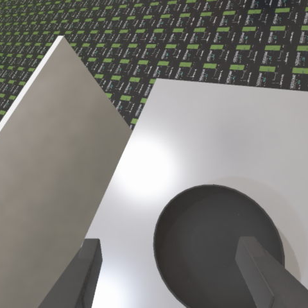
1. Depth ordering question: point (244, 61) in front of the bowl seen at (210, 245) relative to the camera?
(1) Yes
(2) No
2
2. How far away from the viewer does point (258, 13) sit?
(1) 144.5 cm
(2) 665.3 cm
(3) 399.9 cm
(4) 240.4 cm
1
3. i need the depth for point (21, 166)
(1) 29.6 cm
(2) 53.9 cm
2
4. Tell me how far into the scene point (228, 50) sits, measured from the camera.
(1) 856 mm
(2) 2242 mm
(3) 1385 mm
3
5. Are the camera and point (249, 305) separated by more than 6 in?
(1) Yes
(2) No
1
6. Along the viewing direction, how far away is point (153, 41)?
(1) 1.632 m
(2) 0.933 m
1
